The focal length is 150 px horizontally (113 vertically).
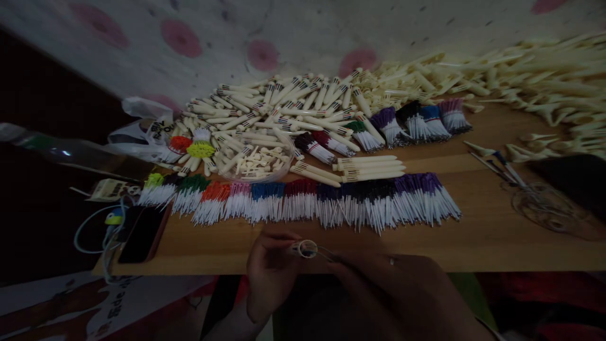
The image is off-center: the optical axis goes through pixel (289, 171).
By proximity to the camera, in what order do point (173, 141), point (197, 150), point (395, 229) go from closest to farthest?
1. point (395, 229)
2. point (197, 150)
3. point (173, 141)

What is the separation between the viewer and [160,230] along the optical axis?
0.338m

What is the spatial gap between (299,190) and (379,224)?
0.529 ft

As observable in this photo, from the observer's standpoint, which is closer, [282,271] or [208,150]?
[282,271]

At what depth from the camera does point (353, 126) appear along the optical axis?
34.7cm

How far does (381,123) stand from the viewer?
0.334m

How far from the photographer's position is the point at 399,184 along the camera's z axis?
11.10 inches

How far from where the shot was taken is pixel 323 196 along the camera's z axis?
0.998 ft

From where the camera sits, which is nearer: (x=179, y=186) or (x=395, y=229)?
(x=395, y=229)

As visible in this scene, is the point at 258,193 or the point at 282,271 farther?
the point at 258,193

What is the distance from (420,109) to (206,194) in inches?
21.08

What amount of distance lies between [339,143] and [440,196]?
8.66 inches

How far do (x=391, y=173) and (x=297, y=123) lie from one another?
0.815ft

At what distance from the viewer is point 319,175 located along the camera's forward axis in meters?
0.318

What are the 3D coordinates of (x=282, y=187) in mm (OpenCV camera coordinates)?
(-15, 47, 326)

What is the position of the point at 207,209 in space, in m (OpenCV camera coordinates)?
(-0.182, 0.112, 0.333)

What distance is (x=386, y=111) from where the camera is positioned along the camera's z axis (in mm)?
322

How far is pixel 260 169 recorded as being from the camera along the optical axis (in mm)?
341

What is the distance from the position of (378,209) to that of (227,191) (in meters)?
0.313

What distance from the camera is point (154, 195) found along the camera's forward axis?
1.284ft

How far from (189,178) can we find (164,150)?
0.154 meters

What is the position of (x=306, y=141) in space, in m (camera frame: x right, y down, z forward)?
(0.039, -0.087, 0.332)

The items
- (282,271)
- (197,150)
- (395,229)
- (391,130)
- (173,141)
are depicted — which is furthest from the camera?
(173,141)
